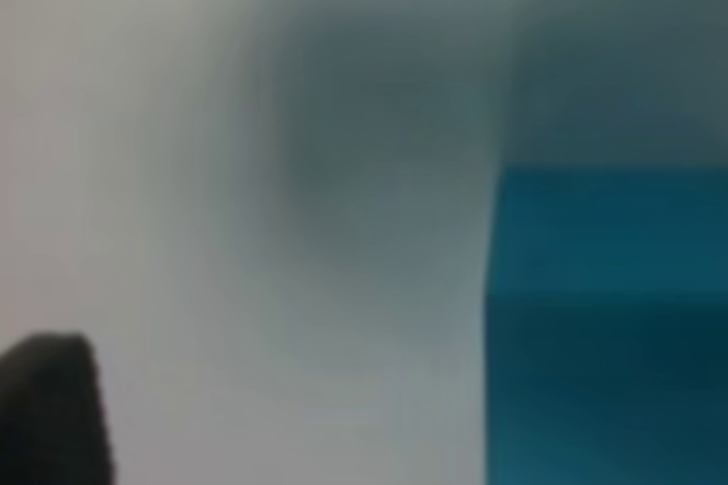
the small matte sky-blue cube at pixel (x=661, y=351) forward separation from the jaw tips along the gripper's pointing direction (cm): 0.7
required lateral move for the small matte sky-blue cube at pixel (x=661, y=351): right
